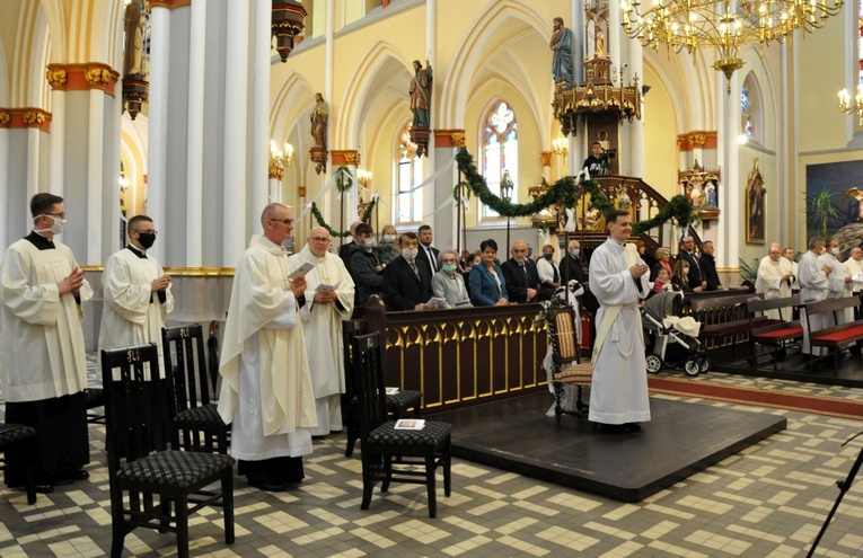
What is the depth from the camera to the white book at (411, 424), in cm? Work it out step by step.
Opposite edges: (394, 424), (425, 425)
Actual size across the view ~ 18.0 cm
Apparent size = sqrt((425 - 394)**2 + (425 - 424)**2) = 31 px
Focal length ~ 690 px
Distance = focal length * actual size / apparent size = 690 * 18.0 / 31 = 400.6 cm
